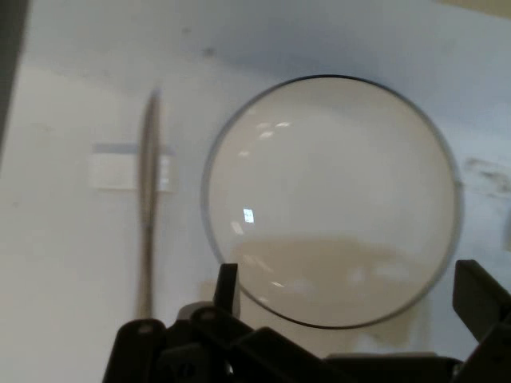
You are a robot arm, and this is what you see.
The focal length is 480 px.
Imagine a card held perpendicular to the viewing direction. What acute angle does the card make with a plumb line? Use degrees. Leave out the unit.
75
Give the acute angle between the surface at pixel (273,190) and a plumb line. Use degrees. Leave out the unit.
87
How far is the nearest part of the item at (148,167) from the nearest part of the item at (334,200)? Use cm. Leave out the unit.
4.1
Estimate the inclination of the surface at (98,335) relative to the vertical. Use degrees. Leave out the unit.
90
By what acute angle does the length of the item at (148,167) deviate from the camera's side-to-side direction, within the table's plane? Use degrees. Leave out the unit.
90
